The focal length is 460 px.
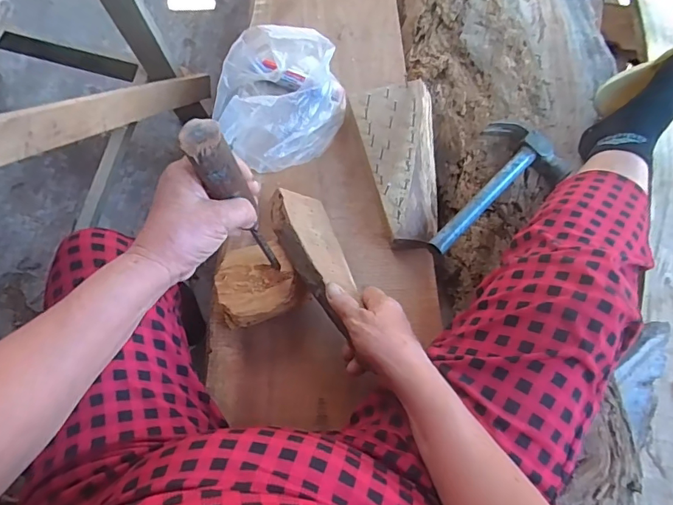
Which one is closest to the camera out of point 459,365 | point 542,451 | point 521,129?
point 542,451

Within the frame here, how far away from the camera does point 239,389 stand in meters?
0.543

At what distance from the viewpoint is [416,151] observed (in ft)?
2.014

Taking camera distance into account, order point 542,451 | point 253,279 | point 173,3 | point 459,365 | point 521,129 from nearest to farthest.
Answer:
1. point 542,451
2. point 459,365
3. point 253,279
4. point 521,129
5. point 173,3

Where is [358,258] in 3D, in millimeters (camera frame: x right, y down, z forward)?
(29, 8, 597)

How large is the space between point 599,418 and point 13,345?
51.1 cm

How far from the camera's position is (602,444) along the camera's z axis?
18.09 inches

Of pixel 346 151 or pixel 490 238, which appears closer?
pixel 490 238

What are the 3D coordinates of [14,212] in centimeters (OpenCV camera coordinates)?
(-69.8, -8.8, 100.7)

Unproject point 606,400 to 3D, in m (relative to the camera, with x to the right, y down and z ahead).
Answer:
(0.282, 0.154, 0.485)

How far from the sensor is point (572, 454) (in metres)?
0.387

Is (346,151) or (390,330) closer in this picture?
(390,330)

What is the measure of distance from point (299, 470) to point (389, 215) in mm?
336

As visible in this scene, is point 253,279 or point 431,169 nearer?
point 253,279

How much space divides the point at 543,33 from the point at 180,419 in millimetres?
883

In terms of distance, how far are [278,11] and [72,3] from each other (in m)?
0.646

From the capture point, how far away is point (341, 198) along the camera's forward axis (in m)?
0.638

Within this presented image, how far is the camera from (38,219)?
3.312ft

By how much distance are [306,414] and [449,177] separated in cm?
37.2

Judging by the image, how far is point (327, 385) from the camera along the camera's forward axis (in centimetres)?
52.9

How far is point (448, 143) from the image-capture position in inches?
26.73

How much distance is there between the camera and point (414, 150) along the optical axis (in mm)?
610

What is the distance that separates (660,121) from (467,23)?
13.05 inches
